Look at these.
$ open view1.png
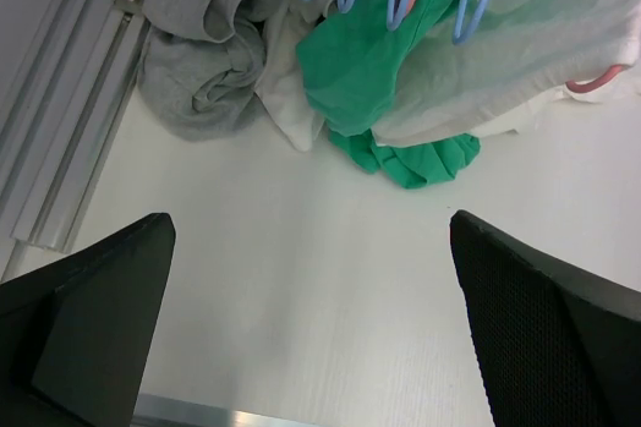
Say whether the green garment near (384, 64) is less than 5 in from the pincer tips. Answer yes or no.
No
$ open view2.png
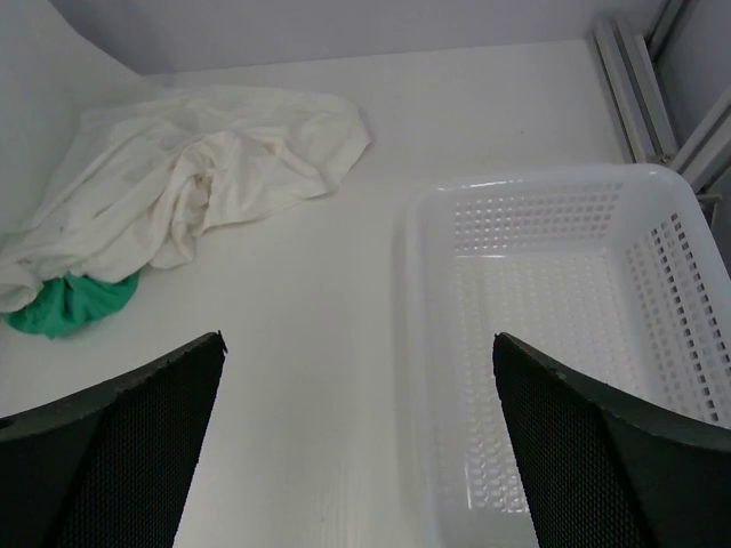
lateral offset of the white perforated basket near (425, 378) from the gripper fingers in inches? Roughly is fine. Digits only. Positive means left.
-2
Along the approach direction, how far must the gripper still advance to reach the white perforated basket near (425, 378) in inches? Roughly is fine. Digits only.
4
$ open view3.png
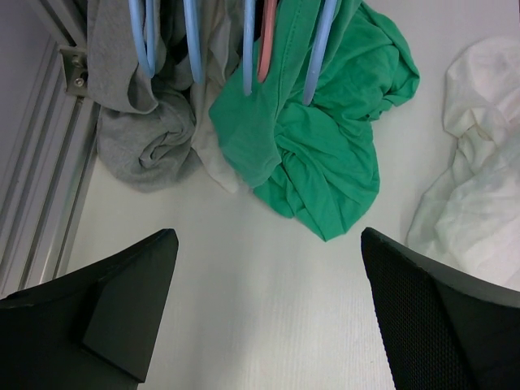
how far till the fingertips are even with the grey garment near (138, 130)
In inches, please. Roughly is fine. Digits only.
8
